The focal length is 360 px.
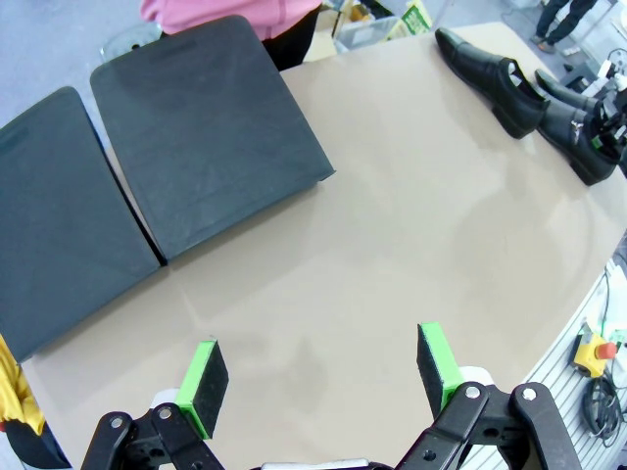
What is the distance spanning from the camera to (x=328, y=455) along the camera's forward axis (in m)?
0.36

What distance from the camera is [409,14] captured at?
61.13 inches

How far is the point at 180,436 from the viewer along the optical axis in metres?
0.08

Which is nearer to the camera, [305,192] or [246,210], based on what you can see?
[246,210]

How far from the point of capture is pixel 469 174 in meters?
0.52

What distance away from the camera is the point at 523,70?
661 mm

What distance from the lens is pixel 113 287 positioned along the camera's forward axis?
0.32 m

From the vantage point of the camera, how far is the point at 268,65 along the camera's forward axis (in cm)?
39.4

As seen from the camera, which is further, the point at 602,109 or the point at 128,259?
the point at 602,109

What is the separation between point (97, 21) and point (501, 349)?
2376mm

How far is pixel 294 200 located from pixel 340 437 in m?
0.30

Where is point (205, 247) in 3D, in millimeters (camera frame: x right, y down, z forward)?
(-133, 8, 414)

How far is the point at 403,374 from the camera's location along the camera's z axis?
0.41 meters

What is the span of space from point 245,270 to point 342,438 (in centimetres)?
23.0

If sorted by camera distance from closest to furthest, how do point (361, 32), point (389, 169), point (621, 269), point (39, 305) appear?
1. point (39, 305)
2. point (389, 169)
3. point (621, 269)
4. point (361, 32)

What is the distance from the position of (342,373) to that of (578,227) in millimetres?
521

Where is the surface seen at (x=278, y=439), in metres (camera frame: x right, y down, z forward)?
(-0.042, 0.225, 0.359)

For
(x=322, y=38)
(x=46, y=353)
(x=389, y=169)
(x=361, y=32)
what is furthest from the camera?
(x=361, y=32)

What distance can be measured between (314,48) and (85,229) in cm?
140.9

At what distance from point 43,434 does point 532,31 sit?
13.011 feet

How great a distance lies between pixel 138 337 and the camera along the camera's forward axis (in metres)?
0.37

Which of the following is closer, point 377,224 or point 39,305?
point 39,305

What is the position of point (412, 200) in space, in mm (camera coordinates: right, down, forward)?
(137, -57, 487)
